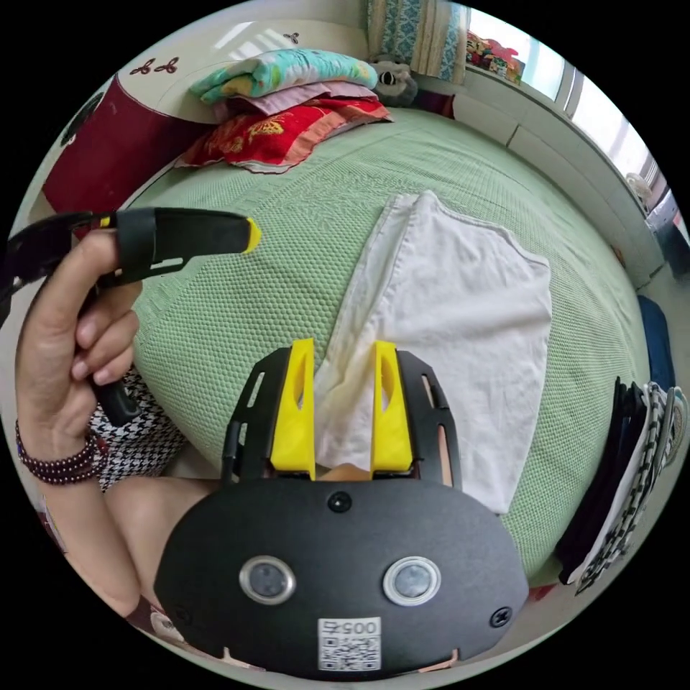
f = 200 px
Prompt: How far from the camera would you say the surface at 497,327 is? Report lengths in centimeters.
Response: The camera is 21cm from the surface at 497,327.

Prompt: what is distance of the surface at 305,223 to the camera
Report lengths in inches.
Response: The surface at 305,223 sits about 10in away.

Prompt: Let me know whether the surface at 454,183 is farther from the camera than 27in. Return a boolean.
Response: false

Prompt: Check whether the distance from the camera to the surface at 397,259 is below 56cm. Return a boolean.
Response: true

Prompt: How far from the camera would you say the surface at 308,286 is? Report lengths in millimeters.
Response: The camera is 220mm from the surface at 308,286.

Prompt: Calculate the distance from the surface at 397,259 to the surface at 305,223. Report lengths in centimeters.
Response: About 14cm.

